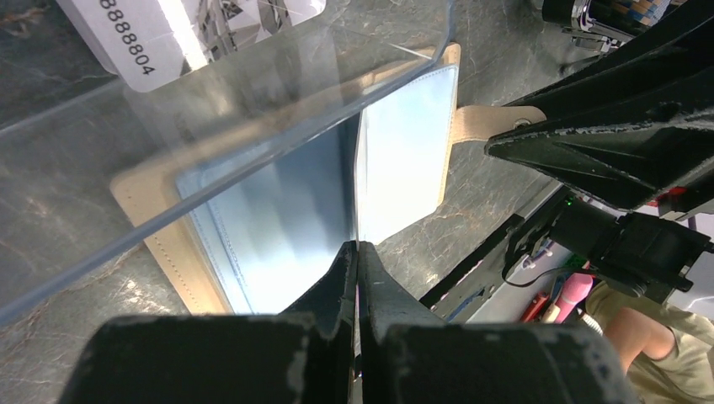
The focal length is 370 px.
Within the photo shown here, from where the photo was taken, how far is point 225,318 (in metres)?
0.034

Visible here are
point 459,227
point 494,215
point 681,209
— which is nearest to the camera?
point 681,209

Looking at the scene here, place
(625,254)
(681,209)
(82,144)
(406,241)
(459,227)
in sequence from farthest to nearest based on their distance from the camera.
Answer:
(625,254) > (459,227) > (406,241) > (681,209) > (82,144)

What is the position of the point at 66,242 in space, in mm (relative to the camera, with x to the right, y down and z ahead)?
(-88, 12, 107)

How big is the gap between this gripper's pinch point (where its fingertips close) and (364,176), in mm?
43

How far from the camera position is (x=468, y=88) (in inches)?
8.14

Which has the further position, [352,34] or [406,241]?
[406,241]

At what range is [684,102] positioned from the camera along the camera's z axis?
0.441 ft

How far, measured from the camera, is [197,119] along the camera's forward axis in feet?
0.374

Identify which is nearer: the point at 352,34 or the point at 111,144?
the point at 111,144

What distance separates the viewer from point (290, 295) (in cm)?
18.6

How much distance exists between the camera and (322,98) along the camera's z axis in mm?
141

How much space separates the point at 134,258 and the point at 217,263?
0.030 metres

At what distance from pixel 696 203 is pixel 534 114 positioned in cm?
8.3

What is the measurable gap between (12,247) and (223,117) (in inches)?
2.65

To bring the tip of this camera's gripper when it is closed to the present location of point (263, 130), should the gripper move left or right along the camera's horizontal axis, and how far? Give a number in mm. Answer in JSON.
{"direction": "left", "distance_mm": 33}

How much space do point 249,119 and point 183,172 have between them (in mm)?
28

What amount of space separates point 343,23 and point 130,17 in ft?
0.254

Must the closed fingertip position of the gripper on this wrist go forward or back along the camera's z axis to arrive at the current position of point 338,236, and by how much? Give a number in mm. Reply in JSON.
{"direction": "forward", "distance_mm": 41}

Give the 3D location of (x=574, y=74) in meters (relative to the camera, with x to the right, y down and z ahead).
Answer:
(0.102, -0.063, 0.175)

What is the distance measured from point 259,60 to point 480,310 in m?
0.450

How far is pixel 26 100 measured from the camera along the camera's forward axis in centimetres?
8.5

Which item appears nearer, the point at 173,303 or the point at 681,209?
the point at 173,303

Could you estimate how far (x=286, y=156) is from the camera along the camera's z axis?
0.470 ft

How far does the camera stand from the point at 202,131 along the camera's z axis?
0.117 metres

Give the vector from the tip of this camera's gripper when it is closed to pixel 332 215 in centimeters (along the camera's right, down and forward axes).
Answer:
(-1.3, -1.2, 3.0)

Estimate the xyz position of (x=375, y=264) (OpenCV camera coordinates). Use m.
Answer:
(0.004, 0.019, 0.116)
